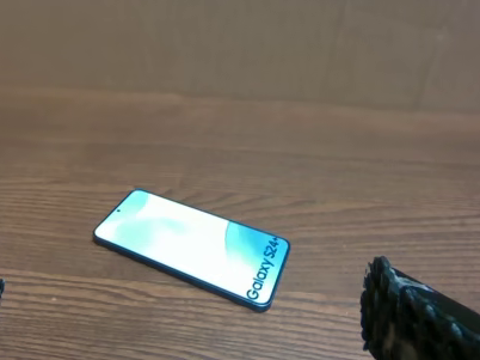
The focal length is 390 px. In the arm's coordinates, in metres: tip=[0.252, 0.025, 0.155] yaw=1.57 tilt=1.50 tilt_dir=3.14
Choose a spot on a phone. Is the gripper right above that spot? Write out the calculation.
Phone: at (225, 256)
Where the gripper would land: below the picture
Error right in the picture ≈ 0.040 m
Error up in the picture ≈ 0.161 m
Picture right, in the arm's axes = (cos(yaw), sin(yaw)) = (cos(1.57), sin(1.57)) = (0.001, 1.000)
Picture up, in the arm's axes = (-sin(yaw), cos(yaw)) = (-1.000, 0.001)
Move = error right × picture right + error up × picture up = 0.040 × (0.001, 1.000) + 0.161 × (-1.000, 0.001) = (-0.161, 0.040) m
New position = tip + move = (0.252, 0.025) + (-0.161, 0.040) = (0.091, 0.065) m
Length of the move = √((-0.161)² + 0.040²) = 0.166 m
Lined up (within 0.02 m)? 0.166 ≥ 0.02, so no
